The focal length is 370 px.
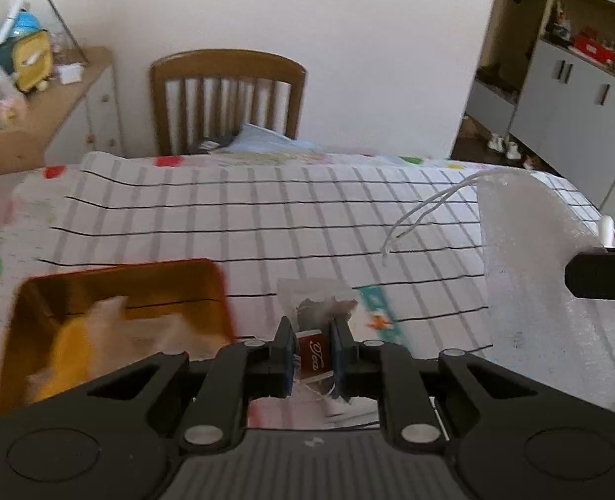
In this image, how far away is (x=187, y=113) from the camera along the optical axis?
1050 mm

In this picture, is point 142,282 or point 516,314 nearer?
point 516,314

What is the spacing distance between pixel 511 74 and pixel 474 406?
3231 mm

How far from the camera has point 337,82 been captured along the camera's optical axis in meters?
1.16

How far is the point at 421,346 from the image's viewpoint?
13.00 inches

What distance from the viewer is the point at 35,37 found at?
593 millimetres

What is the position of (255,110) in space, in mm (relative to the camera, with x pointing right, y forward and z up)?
(-158, 1060, 421)

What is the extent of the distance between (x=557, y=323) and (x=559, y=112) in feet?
8.51

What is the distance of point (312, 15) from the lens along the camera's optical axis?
3.212 feet

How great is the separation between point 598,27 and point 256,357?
298.0cm

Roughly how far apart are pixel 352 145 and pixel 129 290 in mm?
1178

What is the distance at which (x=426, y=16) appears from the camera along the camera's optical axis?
3.411 feet

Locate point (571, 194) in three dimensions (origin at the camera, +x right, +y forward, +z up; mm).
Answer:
(540, 613, 109)

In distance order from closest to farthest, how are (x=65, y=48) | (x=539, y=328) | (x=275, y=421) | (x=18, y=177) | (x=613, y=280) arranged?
(x=613, y=280) < (x=539, y=328) < (x=275, y=421) < (x=18, y=177) < (x=65, y=48)

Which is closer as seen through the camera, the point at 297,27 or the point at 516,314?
the point at 516,314

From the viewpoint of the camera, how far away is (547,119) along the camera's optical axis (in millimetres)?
2074

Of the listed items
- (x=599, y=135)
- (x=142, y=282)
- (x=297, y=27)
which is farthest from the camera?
(x=599, y=135)

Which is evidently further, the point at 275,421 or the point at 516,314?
the point at 275,421

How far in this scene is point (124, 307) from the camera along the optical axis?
0.997ft

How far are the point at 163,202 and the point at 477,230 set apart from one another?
1.376 feet

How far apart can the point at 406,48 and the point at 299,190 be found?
946 mm

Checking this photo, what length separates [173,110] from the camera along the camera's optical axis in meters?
1.05

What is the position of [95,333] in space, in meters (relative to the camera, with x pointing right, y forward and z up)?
(-0.146, 0.222, -0.058)
